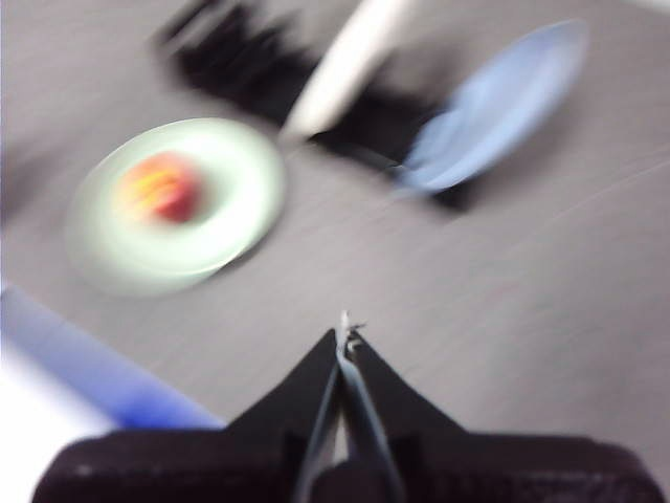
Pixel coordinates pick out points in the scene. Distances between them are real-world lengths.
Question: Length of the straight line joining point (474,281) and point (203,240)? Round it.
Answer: 12 inches.

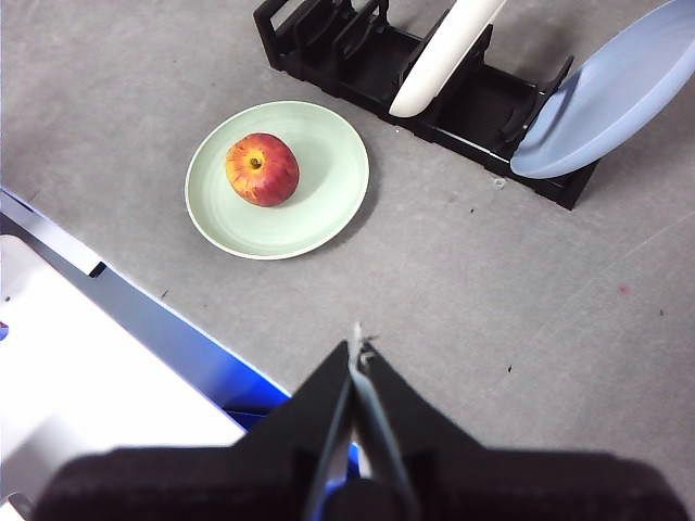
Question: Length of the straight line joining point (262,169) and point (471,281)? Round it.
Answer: 9 inches.

